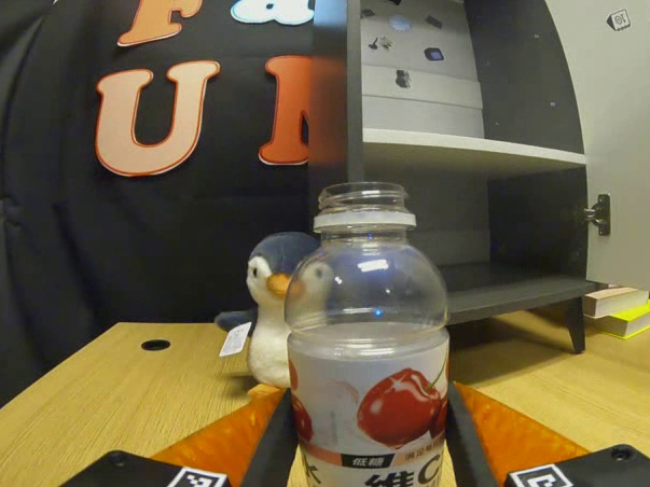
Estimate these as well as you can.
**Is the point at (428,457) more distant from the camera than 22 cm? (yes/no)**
No

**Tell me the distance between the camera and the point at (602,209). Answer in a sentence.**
The point at (602,209) appears at a camera distance of 33.9 cm.

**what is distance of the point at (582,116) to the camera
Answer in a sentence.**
Looking through the camera, the point at (582,116) is about 35.4 cm away.

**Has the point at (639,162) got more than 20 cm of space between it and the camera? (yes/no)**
Yes

